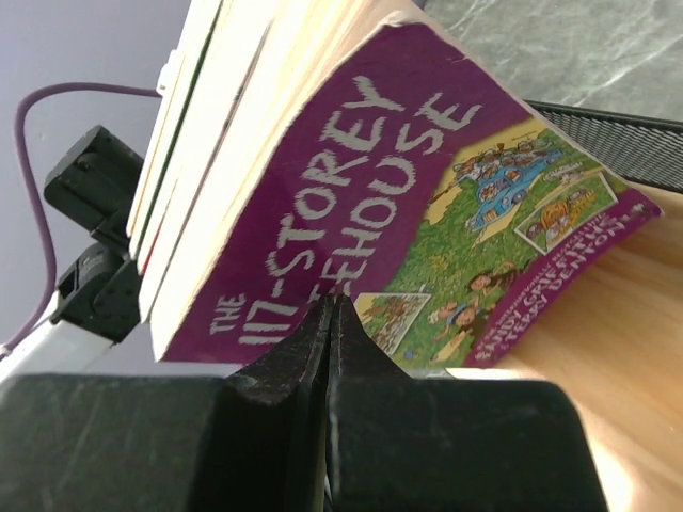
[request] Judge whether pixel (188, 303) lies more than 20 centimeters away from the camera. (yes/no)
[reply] no
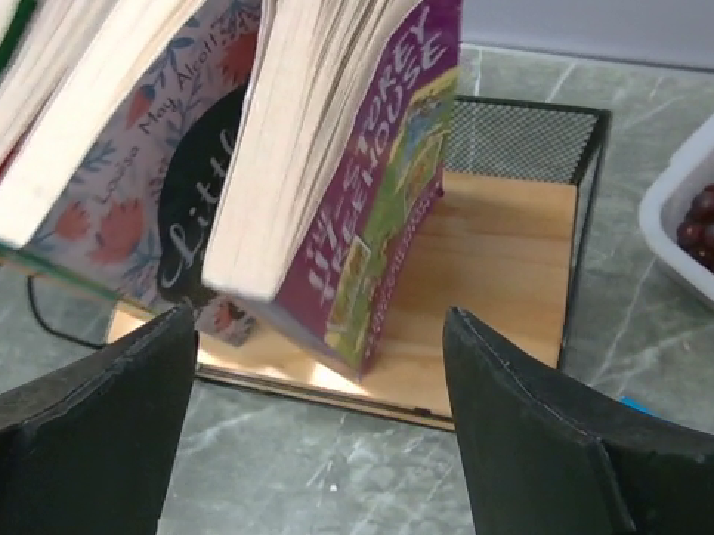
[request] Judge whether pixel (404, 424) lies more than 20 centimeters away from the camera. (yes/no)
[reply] yes
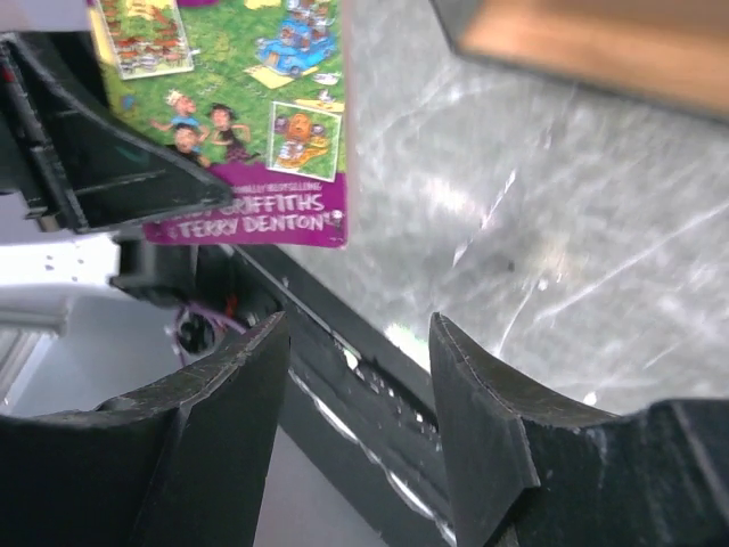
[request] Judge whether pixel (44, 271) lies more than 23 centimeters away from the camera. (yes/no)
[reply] yes
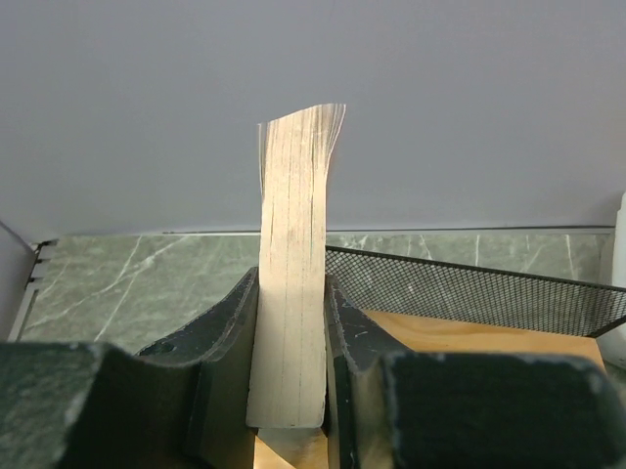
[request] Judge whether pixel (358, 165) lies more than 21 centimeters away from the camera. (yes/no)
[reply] yes
